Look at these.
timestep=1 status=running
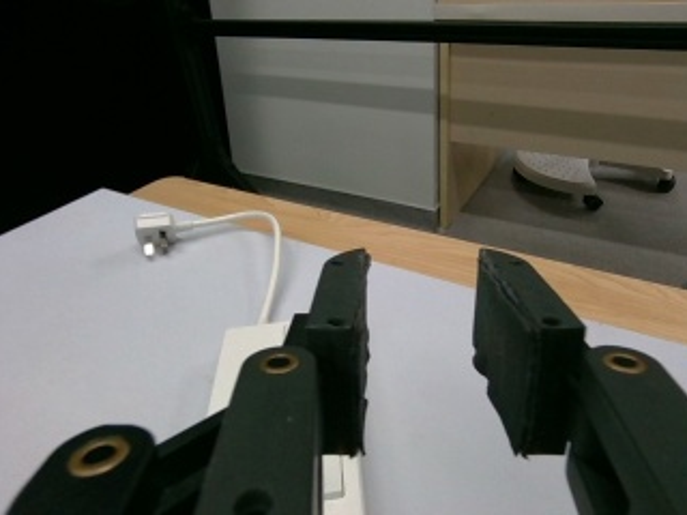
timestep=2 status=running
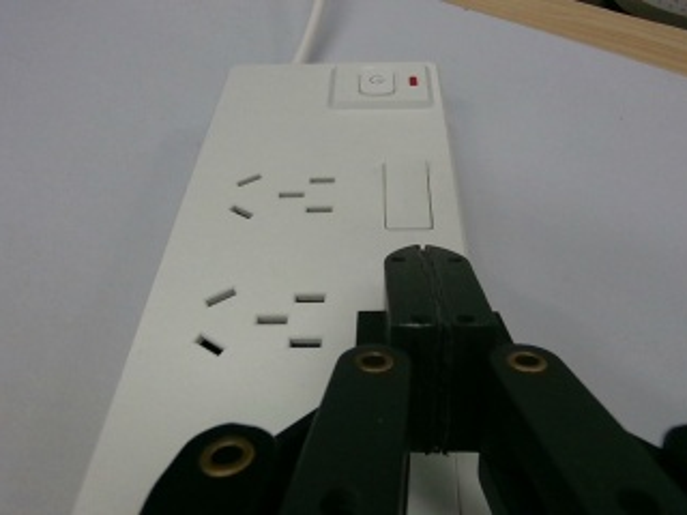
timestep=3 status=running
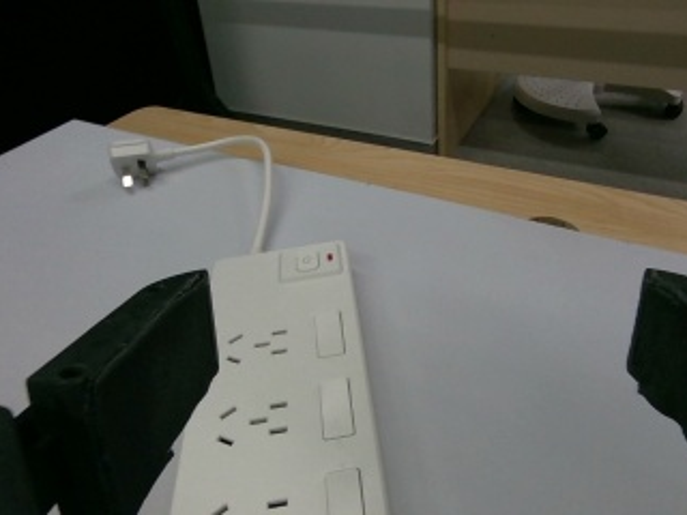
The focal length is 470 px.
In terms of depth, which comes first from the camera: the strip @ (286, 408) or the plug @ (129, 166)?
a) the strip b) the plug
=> a
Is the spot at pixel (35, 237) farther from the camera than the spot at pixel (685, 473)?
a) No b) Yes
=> b
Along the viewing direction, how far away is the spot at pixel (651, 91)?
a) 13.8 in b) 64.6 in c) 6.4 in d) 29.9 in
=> b
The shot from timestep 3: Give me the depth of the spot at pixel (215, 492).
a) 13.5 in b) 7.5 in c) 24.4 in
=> b
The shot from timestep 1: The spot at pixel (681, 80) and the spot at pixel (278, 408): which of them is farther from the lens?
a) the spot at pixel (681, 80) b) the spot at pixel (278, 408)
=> a
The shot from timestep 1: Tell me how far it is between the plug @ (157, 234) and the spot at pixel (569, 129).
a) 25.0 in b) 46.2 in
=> b
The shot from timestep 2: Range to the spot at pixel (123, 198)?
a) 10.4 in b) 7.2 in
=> b
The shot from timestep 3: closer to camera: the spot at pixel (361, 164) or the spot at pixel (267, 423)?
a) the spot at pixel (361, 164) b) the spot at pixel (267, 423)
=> b
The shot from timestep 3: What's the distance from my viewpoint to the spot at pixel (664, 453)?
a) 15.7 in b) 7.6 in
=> b
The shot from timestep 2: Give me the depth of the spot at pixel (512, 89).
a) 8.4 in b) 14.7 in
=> a
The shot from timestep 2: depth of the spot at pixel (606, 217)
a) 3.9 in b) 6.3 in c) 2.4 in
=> b
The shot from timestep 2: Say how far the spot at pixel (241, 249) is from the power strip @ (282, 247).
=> 0.4 in.
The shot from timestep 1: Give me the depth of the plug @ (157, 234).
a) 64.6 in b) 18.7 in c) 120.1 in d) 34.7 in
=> b
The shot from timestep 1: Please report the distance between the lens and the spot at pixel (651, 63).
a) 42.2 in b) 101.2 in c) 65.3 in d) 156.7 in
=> a
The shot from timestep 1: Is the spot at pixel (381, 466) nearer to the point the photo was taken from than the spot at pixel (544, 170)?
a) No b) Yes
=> b
